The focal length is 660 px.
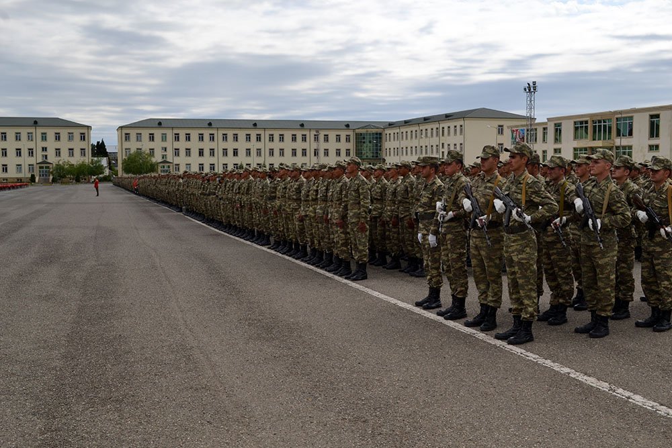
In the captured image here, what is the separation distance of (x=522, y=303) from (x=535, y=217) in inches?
37.4

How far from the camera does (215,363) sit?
6332mm

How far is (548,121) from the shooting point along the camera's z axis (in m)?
75.2

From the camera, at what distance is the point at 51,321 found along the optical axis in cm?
816

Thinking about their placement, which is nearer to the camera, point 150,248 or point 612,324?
point 612,324

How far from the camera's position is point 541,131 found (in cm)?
7744

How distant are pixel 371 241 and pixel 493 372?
7609mm

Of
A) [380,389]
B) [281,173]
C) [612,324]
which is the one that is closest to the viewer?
[380,389]

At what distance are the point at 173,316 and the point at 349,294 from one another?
274cm

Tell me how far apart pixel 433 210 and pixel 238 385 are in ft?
16.3

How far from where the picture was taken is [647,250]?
8000mm

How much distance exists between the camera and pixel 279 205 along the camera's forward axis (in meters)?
15.4

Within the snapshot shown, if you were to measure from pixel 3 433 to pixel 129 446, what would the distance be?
0.99 meters

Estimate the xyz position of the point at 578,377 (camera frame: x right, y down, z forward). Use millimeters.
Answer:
(2144, 1356, 5824)

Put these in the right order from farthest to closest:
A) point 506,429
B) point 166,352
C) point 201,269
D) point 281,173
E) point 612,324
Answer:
point 281,173, point 201,269, point 612,324, point 166,352, point 506,429

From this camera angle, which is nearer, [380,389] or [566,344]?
[380,389]

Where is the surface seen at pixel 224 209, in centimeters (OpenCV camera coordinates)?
(-376, -50, 2222)

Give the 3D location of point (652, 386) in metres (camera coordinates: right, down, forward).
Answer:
(2.68, 1.37, 5.56)

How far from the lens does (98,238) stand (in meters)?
18.7

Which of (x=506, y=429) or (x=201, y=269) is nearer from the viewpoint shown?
(x=506, y=429)

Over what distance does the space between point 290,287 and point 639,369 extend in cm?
574

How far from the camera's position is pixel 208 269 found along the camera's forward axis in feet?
41.5

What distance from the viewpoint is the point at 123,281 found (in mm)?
11258
